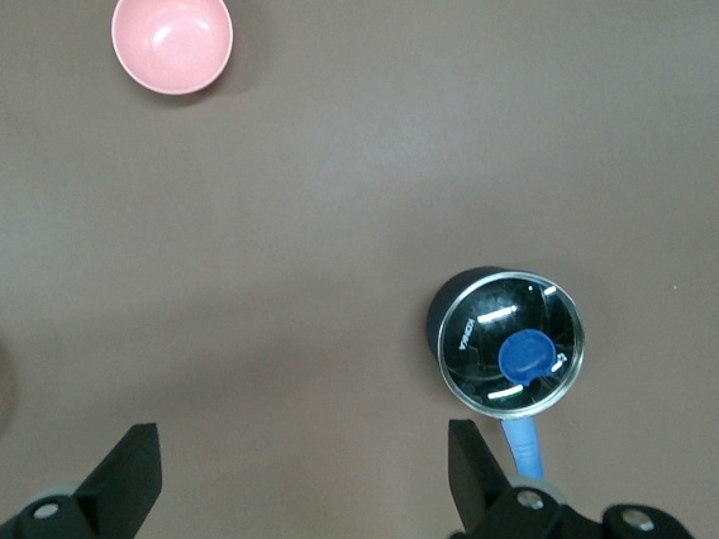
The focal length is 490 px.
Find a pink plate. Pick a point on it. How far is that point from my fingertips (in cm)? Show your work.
Where the fingertips would meet: pixel (305, 430), depth ≈ 16.4 cm
Pink plate: pixel (172, 28), depth ≈ 59.4 cm
Forward = object depth - fingertip depth = 59.4 - 16.4 = 43.0 cm
Right of the fingertips ≈ -19.0 cm
Down from the fingertips ≈ -33.3 cm
Straight-line distance = sqrt(forward^2 + right^2 + down^2) = sqrt(43.0^2 + (-19.0)^2 + (-33.3)^2) = 57.6 cm
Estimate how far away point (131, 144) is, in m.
0.616
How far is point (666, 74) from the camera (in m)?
0.623
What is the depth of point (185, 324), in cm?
63.8
